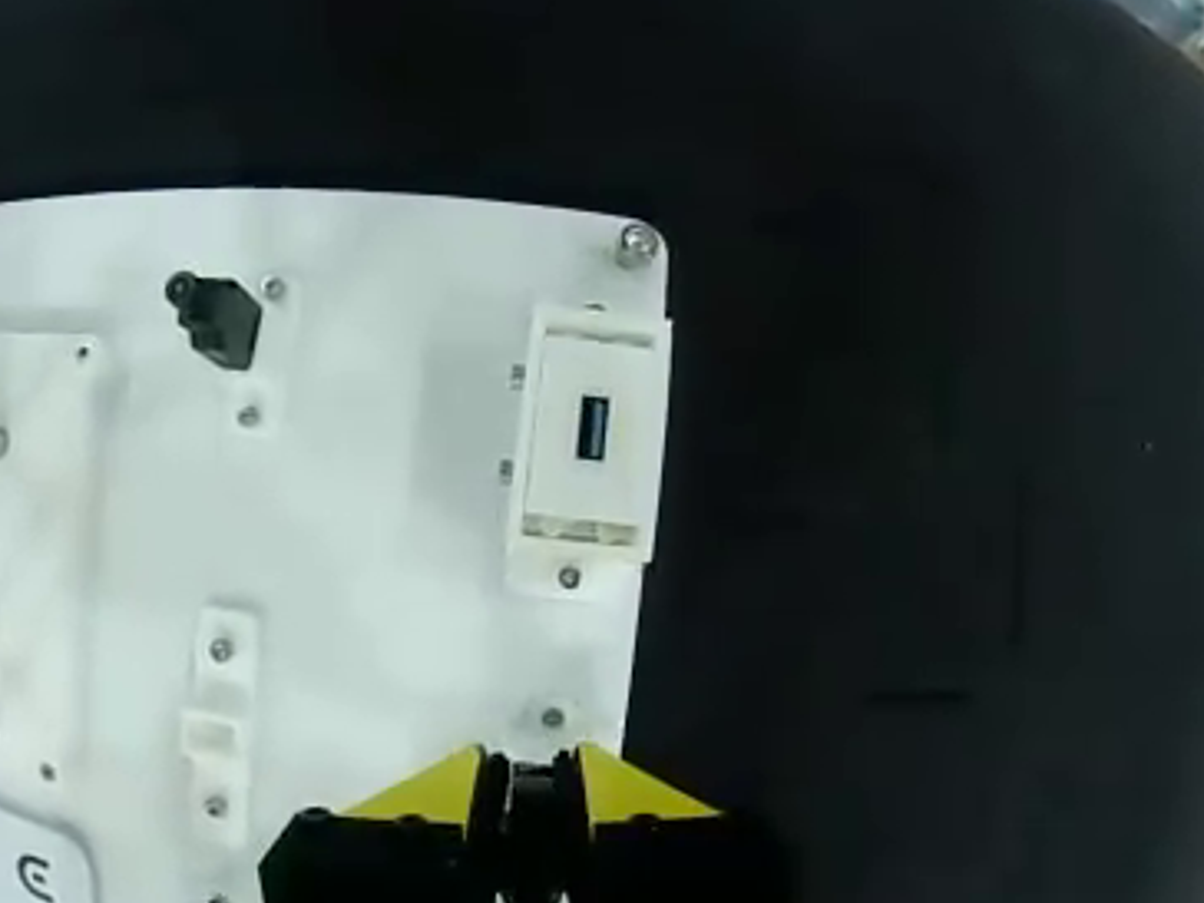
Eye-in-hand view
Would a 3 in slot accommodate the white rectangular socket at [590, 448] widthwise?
yes
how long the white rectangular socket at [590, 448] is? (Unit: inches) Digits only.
2.4
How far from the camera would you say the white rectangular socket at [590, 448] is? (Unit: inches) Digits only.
5.4
